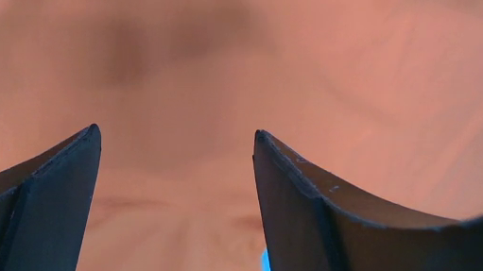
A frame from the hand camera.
Prompt: how much further forward from the gripper tips to the cloth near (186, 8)
Response: Roughly 8.4 cm.

Prompt: Need the left-right offset of the cloth wrt the fingertips.
Response: Right by 0.3 cm.

